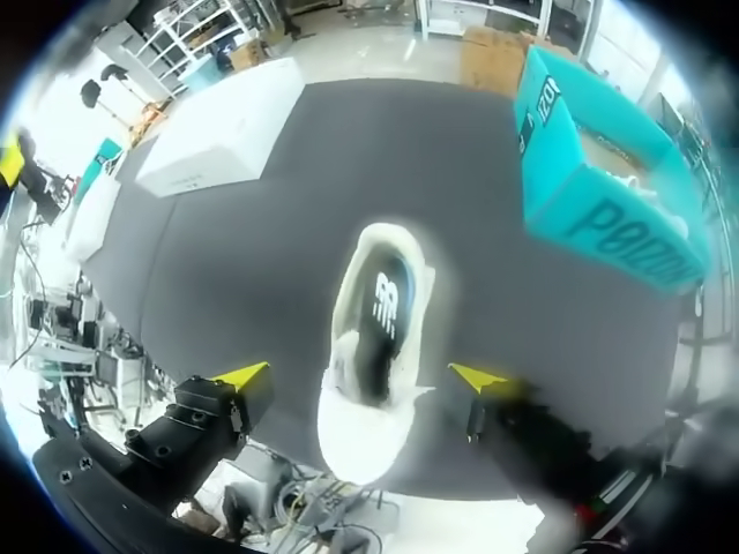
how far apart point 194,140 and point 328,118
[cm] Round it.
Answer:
Looks like 26 cm.
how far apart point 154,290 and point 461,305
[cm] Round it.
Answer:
Looks like 59 cm.
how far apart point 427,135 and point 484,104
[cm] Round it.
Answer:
Looks like 16 cm.
